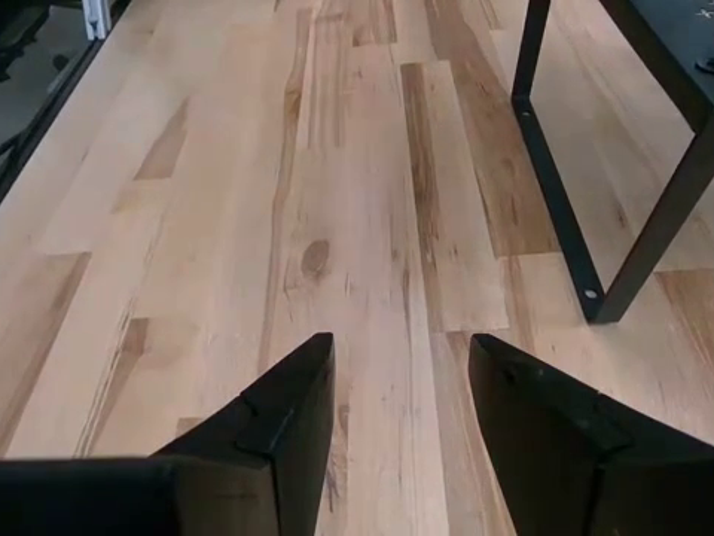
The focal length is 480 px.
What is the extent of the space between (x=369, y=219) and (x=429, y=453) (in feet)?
0.513

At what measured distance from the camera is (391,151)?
364 millimetres

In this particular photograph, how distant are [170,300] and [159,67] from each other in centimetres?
29.8

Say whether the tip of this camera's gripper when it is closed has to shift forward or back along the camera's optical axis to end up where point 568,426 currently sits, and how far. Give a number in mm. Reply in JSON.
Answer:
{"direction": "back", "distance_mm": 44}

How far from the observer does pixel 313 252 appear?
12.24 inches

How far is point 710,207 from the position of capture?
300 mm

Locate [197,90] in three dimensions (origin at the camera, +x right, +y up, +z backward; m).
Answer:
(-0.148, 0.165, -0.448)

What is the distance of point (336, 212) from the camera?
1.088 ft

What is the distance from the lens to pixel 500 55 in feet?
1.412

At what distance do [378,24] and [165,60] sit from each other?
21.9cm

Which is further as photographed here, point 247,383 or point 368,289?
point 368,289

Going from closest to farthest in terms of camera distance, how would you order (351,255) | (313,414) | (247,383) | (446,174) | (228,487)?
1. (228,487)
2. (313,414)
3. (247,383)
4. (351,255)
5. (446,174)

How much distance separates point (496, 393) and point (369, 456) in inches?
6.16

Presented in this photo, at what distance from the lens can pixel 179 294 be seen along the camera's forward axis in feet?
0.990

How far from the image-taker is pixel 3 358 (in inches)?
11.20

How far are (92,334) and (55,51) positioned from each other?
1.307 ft

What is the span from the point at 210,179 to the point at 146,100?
14.6 cm

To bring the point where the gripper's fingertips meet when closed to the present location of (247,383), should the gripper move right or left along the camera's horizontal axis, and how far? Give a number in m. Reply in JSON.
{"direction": "left", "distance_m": 0.071}

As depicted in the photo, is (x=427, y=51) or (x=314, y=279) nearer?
(x=314, y=279)

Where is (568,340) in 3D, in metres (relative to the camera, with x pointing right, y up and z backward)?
(0.113, -0.039, -0.255)

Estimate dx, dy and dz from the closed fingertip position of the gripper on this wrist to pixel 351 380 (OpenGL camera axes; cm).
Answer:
(-1.5, -4.0, -14.5)

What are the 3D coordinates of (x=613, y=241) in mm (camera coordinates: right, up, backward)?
(157, 16, -291)

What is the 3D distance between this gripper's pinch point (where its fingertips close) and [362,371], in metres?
0.152

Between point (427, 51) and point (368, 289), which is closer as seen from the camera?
point (368, 289)

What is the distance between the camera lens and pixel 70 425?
254mm

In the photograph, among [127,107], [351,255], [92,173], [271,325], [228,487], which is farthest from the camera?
[127,107]

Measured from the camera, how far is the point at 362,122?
39.1cm
